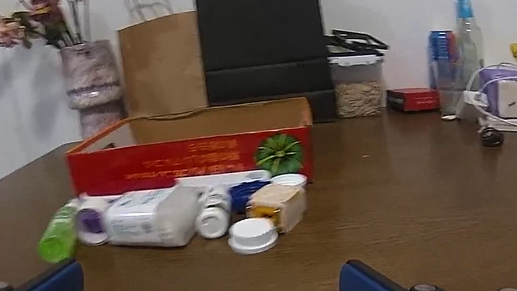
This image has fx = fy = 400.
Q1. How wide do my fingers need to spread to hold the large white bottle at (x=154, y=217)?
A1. 5.6cm

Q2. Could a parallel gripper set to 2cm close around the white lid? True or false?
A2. false

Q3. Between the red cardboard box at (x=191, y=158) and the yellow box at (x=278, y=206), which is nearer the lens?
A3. the yellow box

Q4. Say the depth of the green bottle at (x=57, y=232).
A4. 37.5cm

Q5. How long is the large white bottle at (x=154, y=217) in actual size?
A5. 9.5cm

